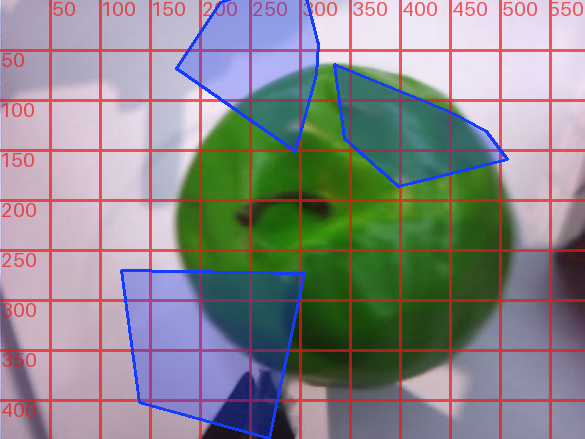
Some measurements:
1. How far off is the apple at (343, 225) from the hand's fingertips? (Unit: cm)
4.4
